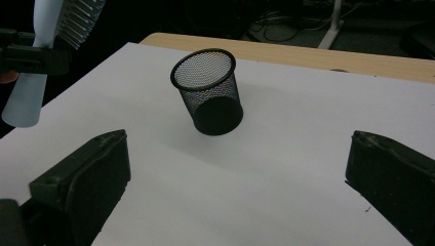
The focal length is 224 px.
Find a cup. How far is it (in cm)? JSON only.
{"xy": [208, 92], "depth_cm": 27.9}
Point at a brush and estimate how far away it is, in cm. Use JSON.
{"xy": [47, 22], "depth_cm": 17.1}
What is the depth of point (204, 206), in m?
0.27
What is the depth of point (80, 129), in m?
0.42
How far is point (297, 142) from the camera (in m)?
0.31
